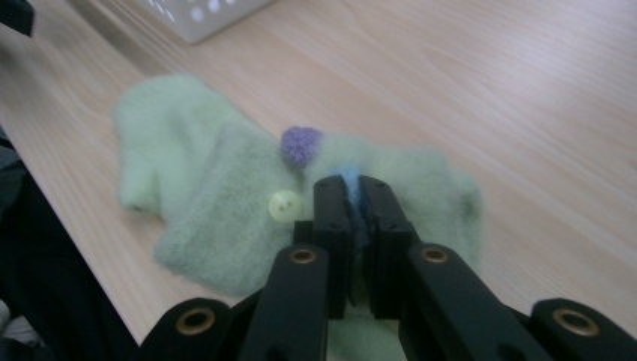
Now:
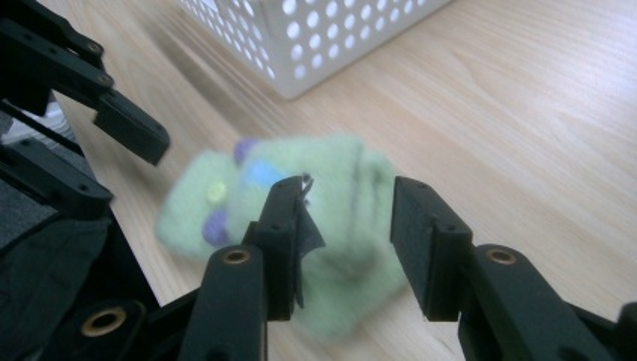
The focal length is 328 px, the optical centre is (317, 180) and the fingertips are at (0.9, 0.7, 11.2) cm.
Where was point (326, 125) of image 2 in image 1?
[226, 65]
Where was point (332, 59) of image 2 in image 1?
[231, 5]
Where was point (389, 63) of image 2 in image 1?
[287, 12]
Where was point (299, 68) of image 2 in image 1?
[196, 10]
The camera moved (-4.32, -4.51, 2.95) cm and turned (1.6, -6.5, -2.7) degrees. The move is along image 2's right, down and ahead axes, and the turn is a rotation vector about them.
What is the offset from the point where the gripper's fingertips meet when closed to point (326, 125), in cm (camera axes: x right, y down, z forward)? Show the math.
Match in image 1: (226, 65)
Lens distortion: small
With the camera's turn undone = (226, 65) rotated by (-1.6, 6.5, 2.7) degrees = (271, 75)
Disparity in x = 271 - 326 = -55 px
Pixels from centre = 271 - 317 = -46 px
Depth = (focal length × move right - pixels from centre × move ahead) / disparity = (328 × (-4.32) - (-46) × 2.95) / (-55) = (-1416.96 - (-135.7)) / (-55) = -1281.26 / (-55) = 23.3 cm
Right of the camera = (x - centre x) × depth / focal length = (326 - 317) × 23.3 / 328 = 0.6 cm
Down from the camera = (y - centre y) × depth / focal length = (125 - 180) × 23.3 / 328 = -3.9 cm
From the fingertips = (right, down, depth) - fingertips = (0.6, -3.9, 23.3) - (0.9, 0.7, 11.2) = (-0.3, -4.6, 12.1) cm
Between the fingers? no
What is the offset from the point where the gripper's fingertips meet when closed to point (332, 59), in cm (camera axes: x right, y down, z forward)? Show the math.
Match in image 1: (231, 5)
Lens distortion: small
With the camera's turn undone = (231, 5) rotated by (-1.6, 6.5, 2.7) degrees = (278, 17)
Disparity in x = 278 - 332 = -54 px
Pixels from centre = 278 - 317 = -39 px
Depth = (focal length × move right - pixels from centre × move ahead) / disparity = (328 × (-4.32) - (-39) × 2.95) / (-54) = (-1416.96 - (-115.05)) / (-54) = -1301.91 / (-54) = 24.1 cm
Right of the camera = (x - centre x) × depth / focal length = (332 - 317) × 24.1 / 328 = 1.1 cm
Down from the camera = (y - centre y) × depth / focal length = (59 - 180) × 24.1 / 328 = -8.9 cm
From the fingertips = (right, down, depth) - fingertips = (1.1, -8.9, 24.1) - (0.9, 0.7, 11.2) = (0.2, -9.6, 12.9) cm
Between the fingers? no
